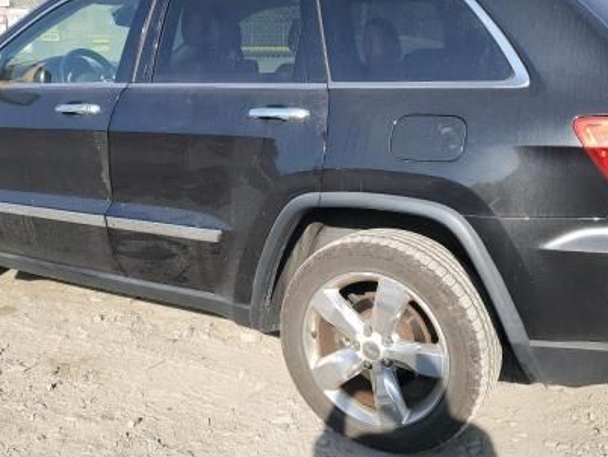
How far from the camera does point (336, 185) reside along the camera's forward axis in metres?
2.82

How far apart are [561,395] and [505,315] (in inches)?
35.9

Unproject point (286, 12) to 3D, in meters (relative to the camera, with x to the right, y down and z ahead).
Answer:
(-0.07, -0.88, 3.11)

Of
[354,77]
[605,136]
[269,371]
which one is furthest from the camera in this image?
[269,371]

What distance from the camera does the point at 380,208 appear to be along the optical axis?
2760 mm

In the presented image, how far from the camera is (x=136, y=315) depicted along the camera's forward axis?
165 inches

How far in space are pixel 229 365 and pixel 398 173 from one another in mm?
1421

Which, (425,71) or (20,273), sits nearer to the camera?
(425,71)

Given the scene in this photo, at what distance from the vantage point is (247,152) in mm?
3008

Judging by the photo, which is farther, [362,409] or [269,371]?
[269,371]

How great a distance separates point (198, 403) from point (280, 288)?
2.00 ft

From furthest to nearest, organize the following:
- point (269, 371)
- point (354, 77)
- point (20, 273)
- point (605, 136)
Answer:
point (20, 273), point (269, 371), point (354, 77), point (605, 136)

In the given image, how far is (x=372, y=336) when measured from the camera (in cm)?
284

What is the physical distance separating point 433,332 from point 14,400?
1.79 m

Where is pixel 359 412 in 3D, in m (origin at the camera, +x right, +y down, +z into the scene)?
(0.21, 0.69, 2.93)

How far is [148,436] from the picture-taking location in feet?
9.86

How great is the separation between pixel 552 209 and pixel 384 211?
0.59m

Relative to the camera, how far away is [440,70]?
2.73 meters

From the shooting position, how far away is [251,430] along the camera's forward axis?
305 cm

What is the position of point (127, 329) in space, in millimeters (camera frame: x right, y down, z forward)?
(-919, 523, 4015)

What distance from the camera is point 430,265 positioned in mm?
2675

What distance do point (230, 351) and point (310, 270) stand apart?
3.37ft

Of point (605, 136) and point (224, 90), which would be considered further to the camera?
point (224, 90)
